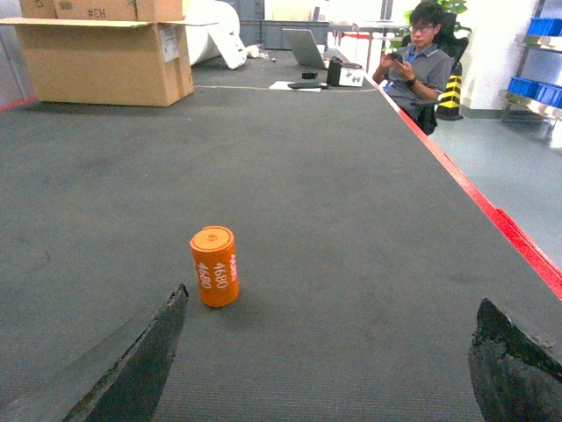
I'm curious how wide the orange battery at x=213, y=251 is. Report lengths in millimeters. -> 42mm
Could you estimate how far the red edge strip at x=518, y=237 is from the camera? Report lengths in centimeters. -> 54.4cm
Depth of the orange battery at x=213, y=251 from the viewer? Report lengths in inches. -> 14.1in
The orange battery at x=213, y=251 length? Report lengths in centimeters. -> 9.2cm
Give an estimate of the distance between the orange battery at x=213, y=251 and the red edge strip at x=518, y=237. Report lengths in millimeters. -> 470mm
